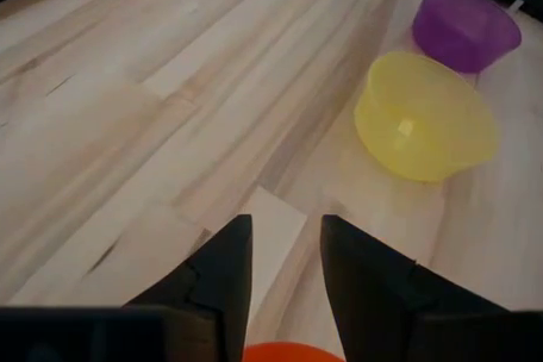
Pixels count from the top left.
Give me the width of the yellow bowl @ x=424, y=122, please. 0.113 m.
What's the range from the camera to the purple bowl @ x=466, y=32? 0.413 m.
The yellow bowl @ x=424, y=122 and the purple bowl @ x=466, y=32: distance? 0.134 m.
